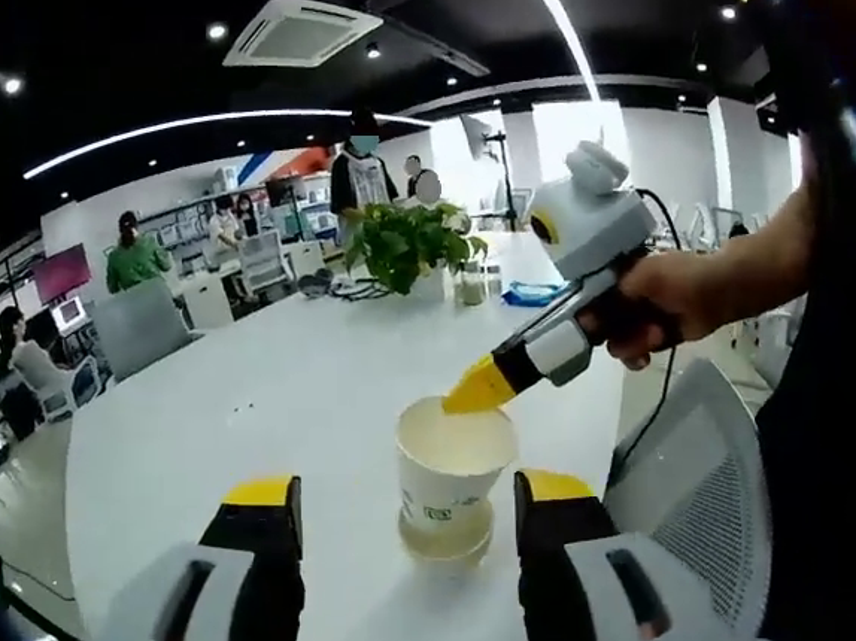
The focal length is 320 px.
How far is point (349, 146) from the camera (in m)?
1.538
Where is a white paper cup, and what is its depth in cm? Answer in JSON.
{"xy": [454, 455], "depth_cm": 18.2}
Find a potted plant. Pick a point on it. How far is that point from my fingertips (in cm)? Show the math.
Where the fingertips would meet: pixel (398, 450), depth ≈ 12.4 cm
Potted plant: pixel (404, 243), depth ≈ 77.1 cm
Forward = object depth - fingertip depth = 77.1 - 12.4 = 64.7 cm
Right of the fingertips ≈ 0.4 cm
Down from the fingertips ≈ -26.3 cm
Distance = sqrt(forward^2 + right^2 + down^2) = sqrt(64.7^2 + 0.4^2 + (-26.3)^2) = 69.8 cm
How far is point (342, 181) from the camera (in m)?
1.604
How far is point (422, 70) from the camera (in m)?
3.543
